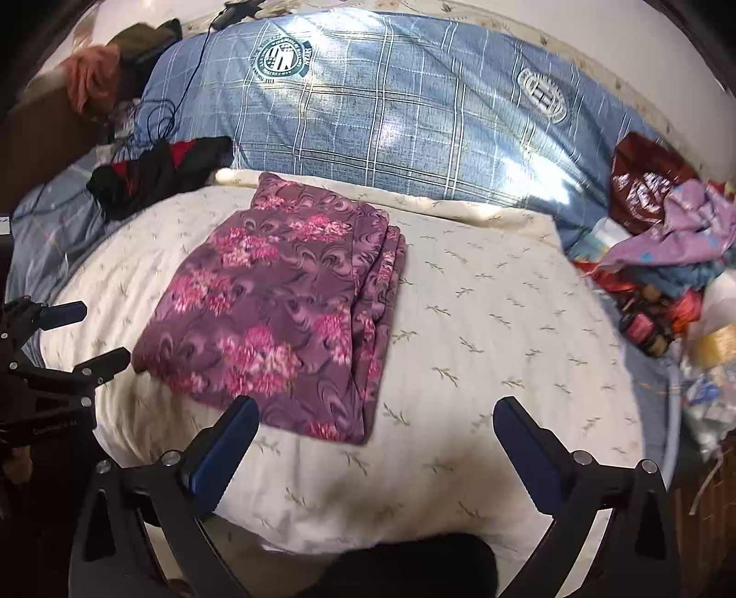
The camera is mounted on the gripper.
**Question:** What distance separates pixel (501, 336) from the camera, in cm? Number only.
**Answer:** 25.9

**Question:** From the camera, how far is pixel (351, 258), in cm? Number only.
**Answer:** 26.2

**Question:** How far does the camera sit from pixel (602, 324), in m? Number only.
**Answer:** 0.283

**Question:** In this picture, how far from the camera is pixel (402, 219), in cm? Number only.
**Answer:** 42.7

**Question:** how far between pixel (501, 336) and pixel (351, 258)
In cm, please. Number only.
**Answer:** 16.5

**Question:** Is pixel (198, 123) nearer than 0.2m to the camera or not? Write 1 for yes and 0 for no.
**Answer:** 0

